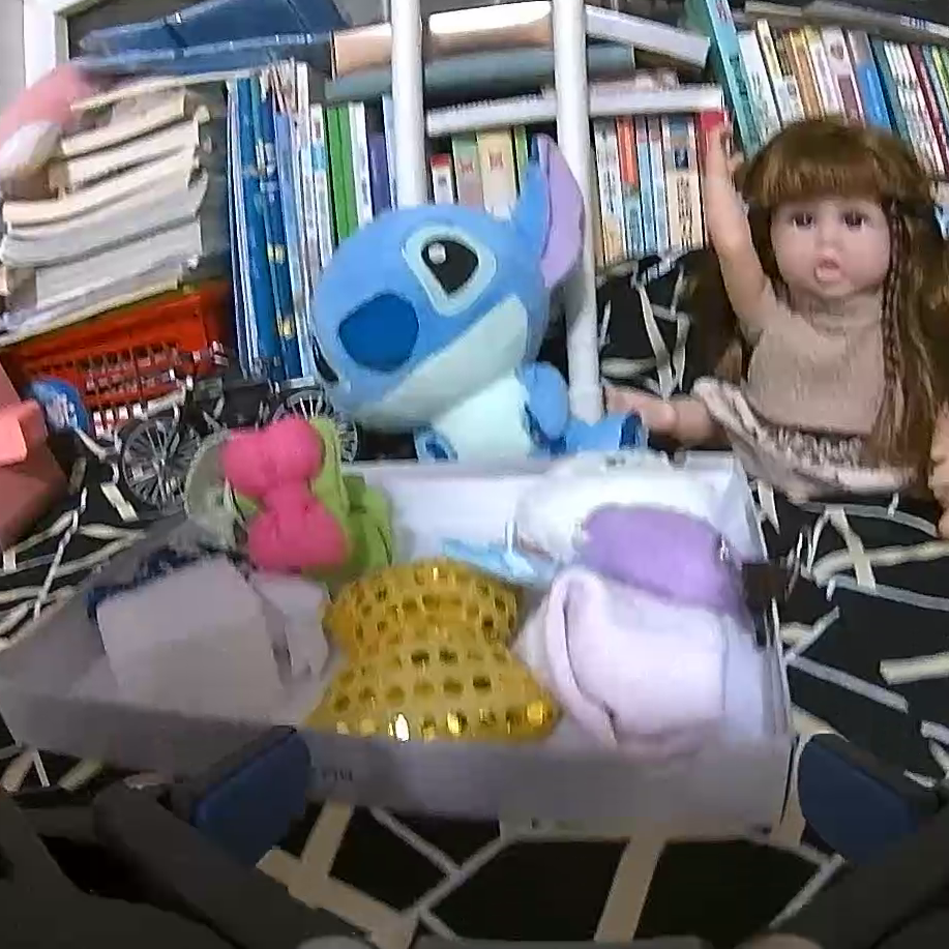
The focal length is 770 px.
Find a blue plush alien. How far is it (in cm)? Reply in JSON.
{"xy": [428, 306], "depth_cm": 38.4}
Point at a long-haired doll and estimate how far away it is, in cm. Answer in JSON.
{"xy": [842, 278], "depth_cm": 37.5}
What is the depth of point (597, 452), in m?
0.400
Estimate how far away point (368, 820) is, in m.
0.230
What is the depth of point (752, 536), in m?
0.336
